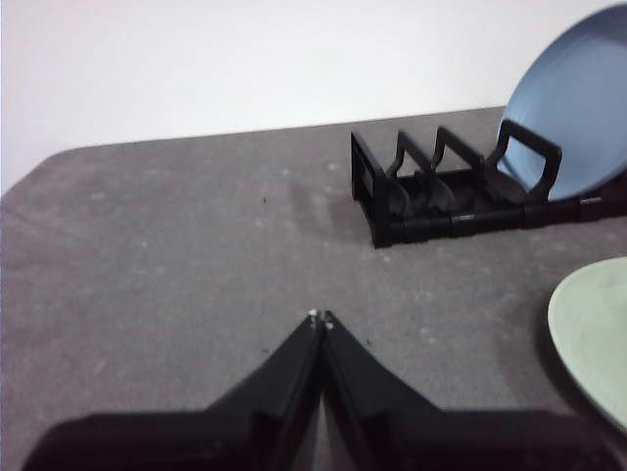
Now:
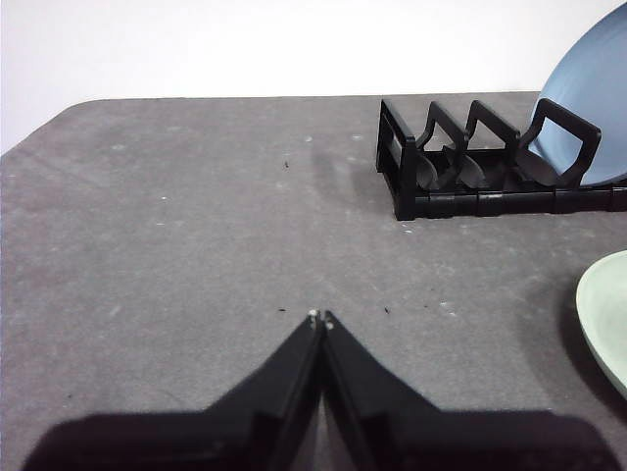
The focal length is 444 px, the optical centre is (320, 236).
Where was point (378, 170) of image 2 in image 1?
[354, 198]
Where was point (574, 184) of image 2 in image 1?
[542, 200]
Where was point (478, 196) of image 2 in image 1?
[451, 219]
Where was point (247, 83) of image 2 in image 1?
[222, 121]
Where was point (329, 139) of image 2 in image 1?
[305, 171]
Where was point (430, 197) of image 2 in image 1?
[404, 224]
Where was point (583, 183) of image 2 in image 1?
[550, 197]
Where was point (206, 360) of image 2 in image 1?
hidden
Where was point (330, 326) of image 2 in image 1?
on the gripper
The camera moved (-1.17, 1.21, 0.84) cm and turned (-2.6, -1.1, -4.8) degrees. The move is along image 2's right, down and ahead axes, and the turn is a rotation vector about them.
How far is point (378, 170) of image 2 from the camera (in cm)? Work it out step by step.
In image 1: (354, 198)
Lens distortion: small
With the camera's turn undone = (354, 198) rotated by (2.6, 1.1, 4.8) degrees = (367, 181)
Disparity in x = 367 - 378 = -11 px
Pixels from centre = 367 - 320 = 47 px
Depth = (focal length × move right - pixels from centre × move ahead) / disparity = (444 × (-1.17) - 47 × 0.84) / (-11) = (-519.48 - 39.48) / (-11) = -558.96 / (-11) = 50.8 cm
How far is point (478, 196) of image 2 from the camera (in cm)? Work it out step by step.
In image 1: (451, 219)
Lens distortion: small
With the camera's turn undone = (451, 219) rotated by (2.6, 1.1, 4.8) degrees = (462, 210)
Disparity in x = 462 - 478 = -16 px
Pixels from centre = 462 - 320 = 142 px
Depth = (focal length × move right - pixels from centre × move ahead) / disparity = (444 × (-1.17) - 142 × 0.84) / (-16) = (-519.48 - 119.28) / (-16) = -638.76 / (-16) = 39.9 cm
